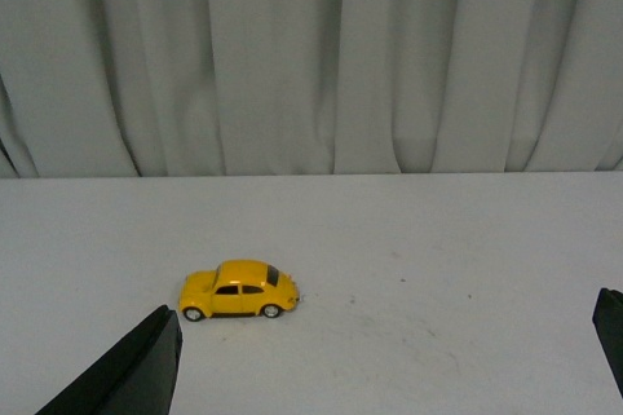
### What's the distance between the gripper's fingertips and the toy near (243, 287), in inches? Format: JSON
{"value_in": 13.6}

